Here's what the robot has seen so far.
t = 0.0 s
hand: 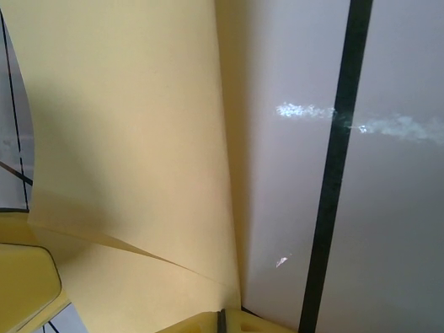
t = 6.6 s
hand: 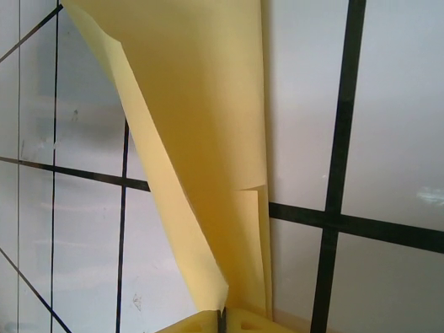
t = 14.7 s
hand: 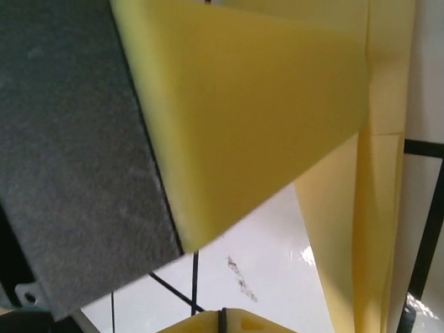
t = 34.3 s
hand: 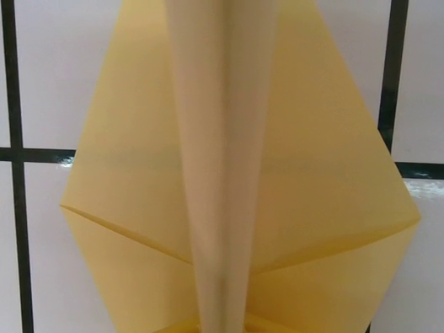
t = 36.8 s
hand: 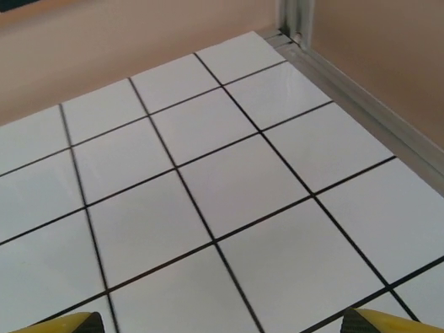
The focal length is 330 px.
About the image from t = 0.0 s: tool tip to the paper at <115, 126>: 0.070 metres
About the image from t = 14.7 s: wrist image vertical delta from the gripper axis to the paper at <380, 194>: Up 0.031 metres
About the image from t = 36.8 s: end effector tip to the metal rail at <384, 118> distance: 0.339 metres
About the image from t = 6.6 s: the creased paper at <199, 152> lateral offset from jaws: Left 0.007 metres
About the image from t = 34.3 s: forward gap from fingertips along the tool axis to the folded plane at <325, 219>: 0.007 metres
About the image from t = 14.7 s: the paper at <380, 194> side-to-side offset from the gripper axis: Right 0.048 metres
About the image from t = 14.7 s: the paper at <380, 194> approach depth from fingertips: 0.023 metres
